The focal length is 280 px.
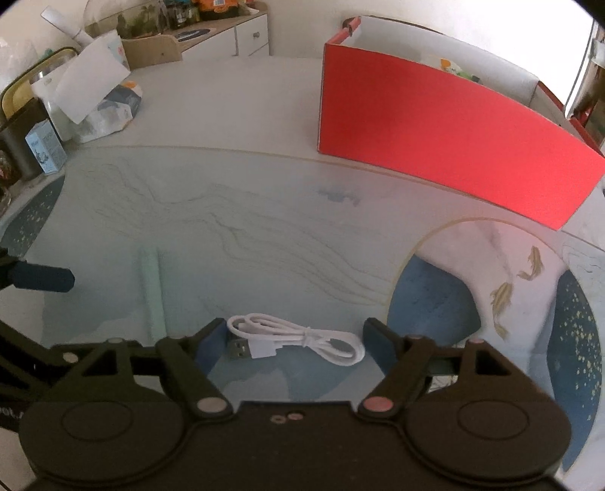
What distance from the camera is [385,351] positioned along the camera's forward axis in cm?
9.8

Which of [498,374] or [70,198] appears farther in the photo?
[70,198]

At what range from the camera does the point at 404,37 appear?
9.83 inches

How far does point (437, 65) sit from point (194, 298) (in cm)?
28.7

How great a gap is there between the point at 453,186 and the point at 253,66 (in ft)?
1.160

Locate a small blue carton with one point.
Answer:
(45, 147)

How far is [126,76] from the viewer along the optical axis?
0.875ft

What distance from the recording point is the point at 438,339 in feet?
0.493

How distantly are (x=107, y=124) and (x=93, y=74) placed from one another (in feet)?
0.247

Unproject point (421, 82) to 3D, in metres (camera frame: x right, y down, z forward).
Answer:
(0.084, -0.119, 0.148)

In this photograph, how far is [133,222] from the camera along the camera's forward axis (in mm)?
203

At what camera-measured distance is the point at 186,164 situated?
235 mm

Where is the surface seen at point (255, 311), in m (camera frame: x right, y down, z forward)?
(-0.024, 0.029, 0.163)

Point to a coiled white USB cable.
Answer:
[295, 338]

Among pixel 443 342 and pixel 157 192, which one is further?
pixel 157 192

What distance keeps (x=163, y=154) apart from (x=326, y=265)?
0.199 metres

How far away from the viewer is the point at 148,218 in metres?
0.203

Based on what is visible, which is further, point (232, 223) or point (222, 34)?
point (222, 34)

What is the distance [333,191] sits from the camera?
0.696 feet
